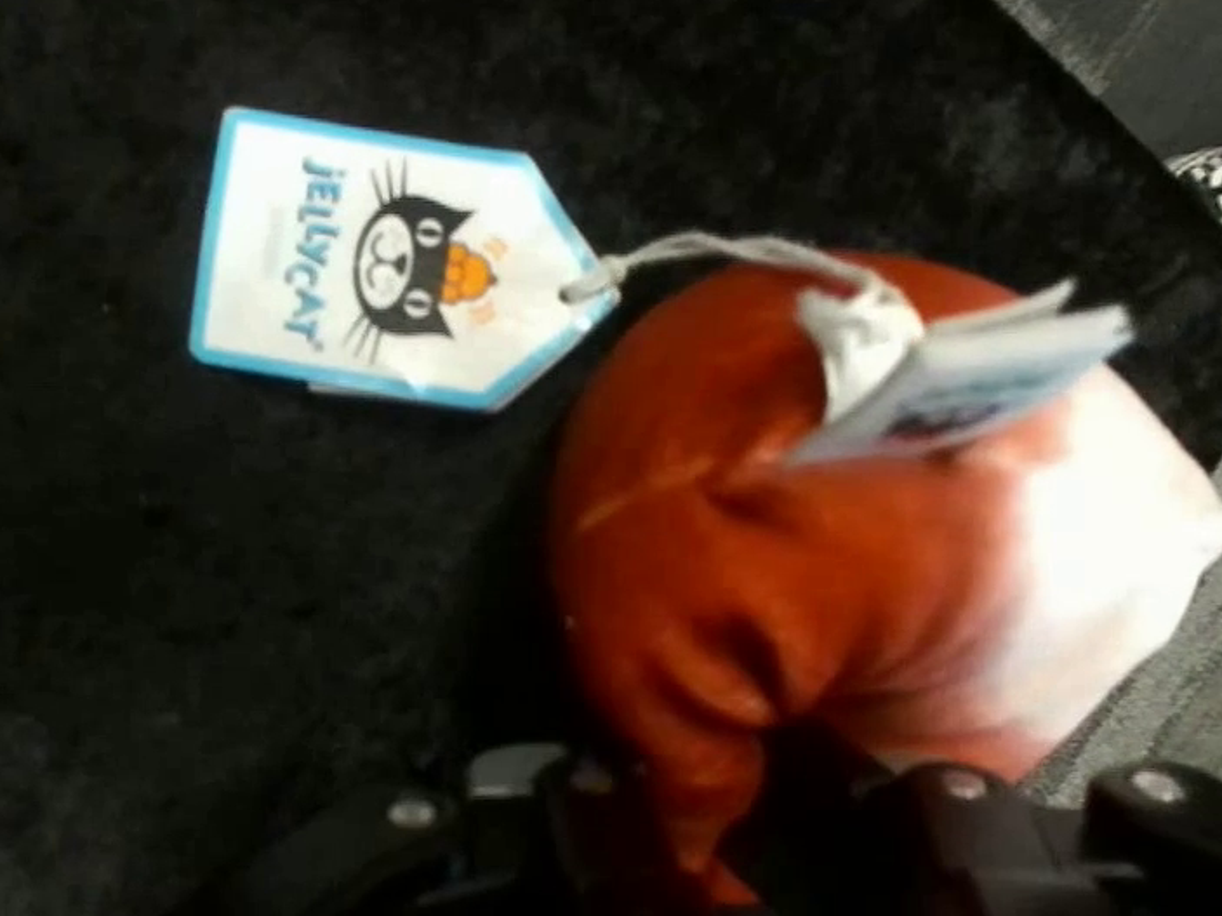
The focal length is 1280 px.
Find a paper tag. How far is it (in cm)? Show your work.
Position in the image: (390, 244)
Edges: (204, 236), (614, 302)
Size in pixels = sqrt((614 - 204)**2 + (302 - 236)**2) = 415 px
Actual size ~ 5.9 cm
Distance from the camera = focal length * actual size / size in pixels = 1280 * 5.9 / 415 = 18.2 cm
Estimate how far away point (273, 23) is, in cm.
16.7
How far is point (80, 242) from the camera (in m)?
0.164
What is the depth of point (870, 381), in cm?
13.0
